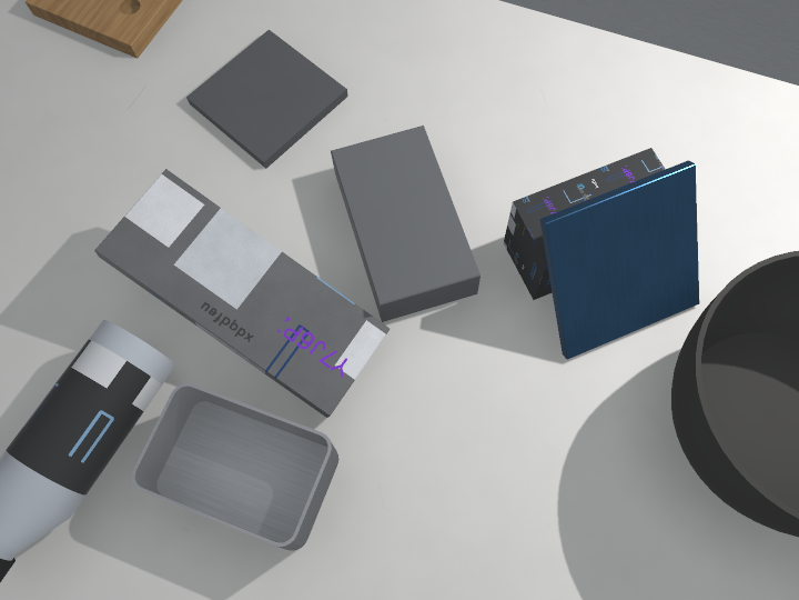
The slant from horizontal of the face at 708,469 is 84 deg.
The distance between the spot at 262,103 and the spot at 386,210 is 15 cm.
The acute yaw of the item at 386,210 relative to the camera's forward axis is 12 deg.
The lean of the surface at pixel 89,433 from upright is 47 deg.
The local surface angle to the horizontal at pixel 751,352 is 0 deg.
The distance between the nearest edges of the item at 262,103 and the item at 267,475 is 18 cm.
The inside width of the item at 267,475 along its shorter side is 6 cm.
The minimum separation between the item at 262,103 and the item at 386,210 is 4 cm.
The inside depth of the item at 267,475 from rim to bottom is 4 cm.
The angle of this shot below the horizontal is 68 deg.
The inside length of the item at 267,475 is 10 cm.
